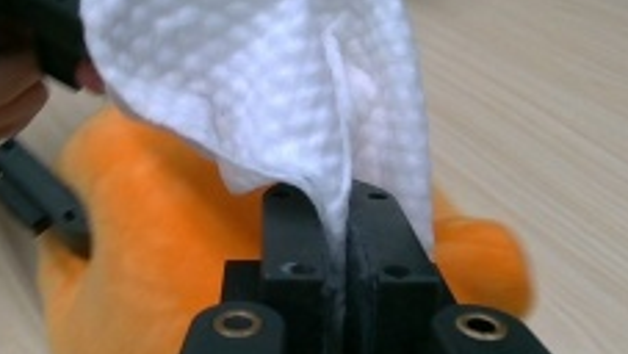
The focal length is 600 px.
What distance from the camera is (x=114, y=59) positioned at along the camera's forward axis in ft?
0.318

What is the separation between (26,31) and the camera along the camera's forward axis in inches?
8.29

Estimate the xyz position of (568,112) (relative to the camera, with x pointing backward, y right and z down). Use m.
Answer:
(-0.352, 0.142, -0.037)

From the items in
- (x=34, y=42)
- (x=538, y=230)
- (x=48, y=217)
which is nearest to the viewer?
(x=48, y=217)

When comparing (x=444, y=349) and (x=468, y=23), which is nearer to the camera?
(x=444, y=349)

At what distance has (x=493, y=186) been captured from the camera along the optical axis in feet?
0.992

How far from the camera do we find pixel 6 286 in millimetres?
243

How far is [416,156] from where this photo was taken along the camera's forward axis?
0.369 ft

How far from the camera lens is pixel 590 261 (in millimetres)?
270

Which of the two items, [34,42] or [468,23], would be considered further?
[468,23]

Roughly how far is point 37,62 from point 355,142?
0.155 meters

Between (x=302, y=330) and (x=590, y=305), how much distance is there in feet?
0.702

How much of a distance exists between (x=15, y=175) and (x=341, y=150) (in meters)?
0.106

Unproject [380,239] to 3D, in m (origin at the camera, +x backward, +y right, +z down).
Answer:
(-0.083, 0.009, 0.008)

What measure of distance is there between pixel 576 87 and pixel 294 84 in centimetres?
32.0

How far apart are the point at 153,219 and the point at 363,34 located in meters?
0.053

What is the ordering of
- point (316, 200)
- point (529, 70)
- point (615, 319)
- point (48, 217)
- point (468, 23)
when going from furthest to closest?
point (468, 23) > point (529, 70) > point (615, 319) > point (48, 217) > point (316, 200)

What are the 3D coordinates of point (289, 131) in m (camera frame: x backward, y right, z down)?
(-0.094, -0.004, -0.007)

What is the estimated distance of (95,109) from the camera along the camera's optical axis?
33.7 cm

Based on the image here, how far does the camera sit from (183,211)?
0.111 m

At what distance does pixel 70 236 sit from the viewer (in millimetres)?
155

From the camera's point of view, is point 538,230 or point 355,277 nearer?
point 355,277

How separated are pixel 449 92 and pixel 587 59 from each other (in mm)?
102
